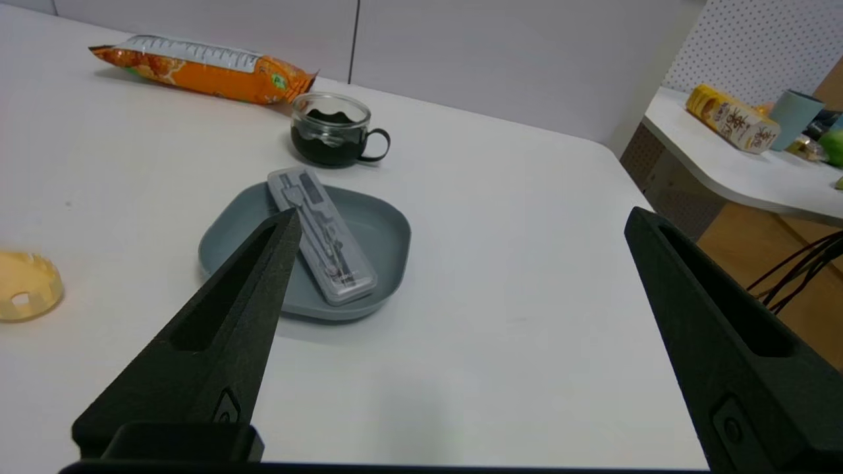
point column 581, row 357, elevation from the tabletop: 0.0 centimetres.
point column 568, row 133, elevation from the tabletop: 0.0 centimetres.
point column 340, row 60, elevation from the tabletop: 2.9 centimetres.
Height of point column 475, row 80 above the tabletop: 4.6 centimetres.
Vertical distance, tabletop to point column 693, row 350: 16.1 centimetres.
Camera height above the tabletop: 21.7 centimetres.
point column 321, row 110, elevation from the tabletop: 3.4 centimetres.
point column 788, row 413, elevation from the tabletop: 17.2 centimetres.
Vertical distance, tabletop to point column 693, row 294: 16.9 centimetres.
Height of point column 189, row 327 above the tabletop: 14.9 centimetres.
